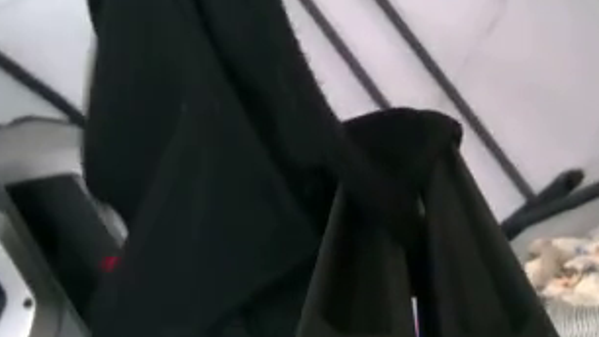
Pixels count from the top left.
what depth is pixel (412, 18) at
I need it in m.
The image puts pixel (412, 18) at a depth of 1.30 m.
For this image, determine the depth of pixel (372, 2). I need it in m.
The z-distance from the camera to pixel (372, 2) is 1.29 m.
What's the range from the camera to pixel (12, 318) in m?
From where the picture was taken, pixel (12, 318) is about 0.51 m away.
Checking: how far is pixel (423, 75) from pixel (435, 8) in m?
From pixel (423, 75) to pixel (435, 8) it is 0.17 m.
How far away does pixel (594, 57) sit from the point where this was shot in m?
Measured from the camera, pixel (594, 57) is 1.39 m away.
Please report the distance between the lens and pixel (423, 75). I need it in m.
In camera coordinates, pixel (423, 75) has a depth of 1.26 m.
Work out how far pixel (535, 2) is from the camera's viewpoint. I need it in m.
The estimated depth of pixel (535, 2) from the camera is 1.39 m.
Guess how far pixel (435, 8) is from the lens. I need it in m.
Pixel (435, 8) lies at roughly 1.33 m from the camera.
